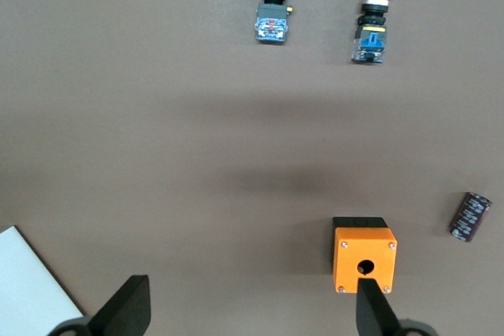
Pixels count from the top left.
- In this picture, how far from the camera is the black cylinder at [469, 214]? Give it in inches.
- 18.3 inches
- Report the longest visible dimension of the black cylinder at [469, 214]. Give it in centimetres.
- 6.6 centimetres
